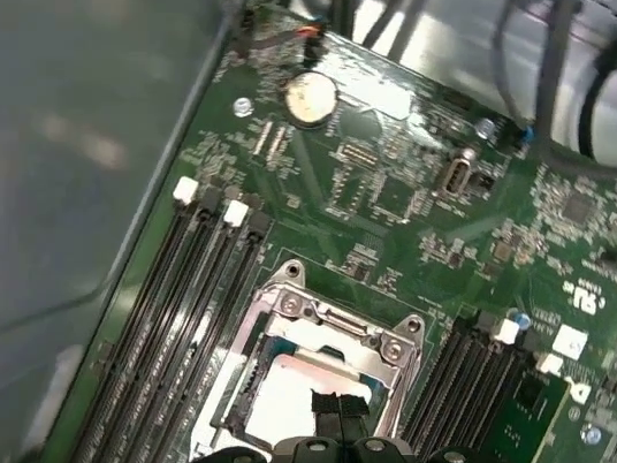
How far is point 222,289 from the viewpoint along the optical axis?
19.0 cm

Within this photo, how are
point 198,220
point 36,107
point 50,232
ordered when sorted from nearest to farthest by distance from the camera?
point 36,107 → point 50,232 → point 198,220

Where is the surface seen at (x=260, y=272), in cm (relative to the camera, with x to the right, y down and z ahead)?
(-2.0, 1.7, 19.2)

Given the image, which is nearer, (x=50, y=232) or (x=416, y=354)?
(x=50, y=232)

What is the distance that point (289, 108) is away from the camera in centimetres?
18.7

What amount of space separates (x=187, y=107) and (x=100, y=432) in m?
0.140

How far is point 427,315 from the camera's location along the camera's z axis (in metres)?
0.196

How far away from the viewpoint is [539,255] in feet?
0.647

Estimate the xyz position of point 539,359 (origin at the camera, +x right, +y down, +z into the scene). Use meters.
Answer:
(0.093, 0.052, 0.181)

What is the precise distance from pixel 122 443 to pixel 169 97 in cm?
14.3

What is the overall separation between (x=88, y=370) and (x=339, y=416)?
11.5cm

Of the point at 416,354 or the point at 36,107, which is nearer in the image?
the point at 36,107

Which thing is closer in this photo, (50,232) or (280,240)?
(50,232)

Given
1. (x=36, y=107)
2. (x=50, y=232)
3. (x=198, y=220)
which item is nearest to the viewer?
(x=36, y=107)

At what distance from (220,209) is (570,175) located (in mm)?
151

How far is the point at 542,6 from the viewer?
0.680 feet

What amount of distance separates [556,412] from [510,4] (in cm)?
17.6

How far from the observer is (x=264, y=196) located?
192mm

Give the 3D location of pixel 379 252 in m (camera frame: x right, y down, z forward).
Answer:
(0.030, 0.009, 0.194)

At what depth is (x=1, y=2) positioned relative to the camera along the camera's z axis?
75mm

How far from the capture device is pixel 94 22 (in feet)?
0.333

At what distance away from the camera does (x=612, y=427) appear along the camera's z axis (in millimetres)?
200

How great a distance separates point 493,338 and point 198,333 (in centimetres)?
12.1
